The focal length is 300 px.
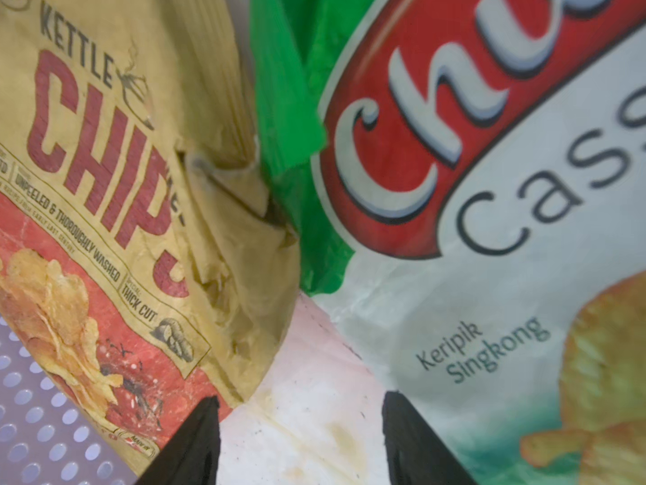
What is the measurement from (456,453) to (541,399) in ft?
0.115

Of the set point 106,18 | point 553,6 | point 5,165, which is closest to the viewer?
point 553,6

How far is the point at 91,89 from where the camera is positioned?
107 mm

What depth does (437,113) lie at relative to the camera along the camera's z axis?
88mm

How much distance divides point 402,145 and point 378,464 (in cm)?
11.8

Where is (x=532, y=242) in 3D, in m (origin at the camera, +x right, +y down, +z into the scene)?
(0.056, 0.000, 0.086)

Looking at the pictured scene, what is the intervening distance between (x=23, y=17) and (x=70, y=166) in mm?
52

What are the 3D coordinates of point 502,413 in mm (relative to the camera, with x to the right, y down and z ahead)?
(57, 51, 102)

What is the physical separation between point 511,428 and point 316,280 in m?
0.076

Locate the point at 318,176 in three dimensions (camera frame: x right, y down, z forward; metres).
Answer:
(-0.002, -0.021, 0.102)

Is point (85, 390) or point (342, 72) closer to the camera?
point (342, 72)

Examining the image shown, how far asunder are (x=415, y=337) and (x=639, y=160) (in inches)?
2.78

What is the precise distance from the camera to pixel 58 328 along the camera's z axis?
0.158m

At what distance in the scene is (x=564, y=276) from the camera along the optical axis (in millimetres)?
85

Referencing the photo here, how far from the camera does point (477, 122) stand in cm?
8.4

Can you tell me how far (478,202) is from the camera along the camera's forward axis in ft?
0.292

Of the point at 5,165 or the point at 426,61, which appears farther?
the point at 5,165

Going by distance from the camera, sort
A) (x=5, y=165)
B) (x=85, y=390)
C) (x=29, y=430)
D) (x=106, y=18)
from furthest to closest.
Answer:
(x=29, y=430), (x=85, y=390), (x=5, y=165), (x=106, y=18)

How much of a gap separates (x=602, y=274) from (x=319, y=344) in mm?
90

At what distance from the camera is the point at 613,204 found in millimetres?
77

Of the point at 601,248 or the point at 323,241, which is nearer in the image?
the point at 601,248

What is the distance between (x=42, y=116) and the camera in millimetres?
118

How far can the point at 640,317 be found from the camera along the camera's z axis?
81 millimetres
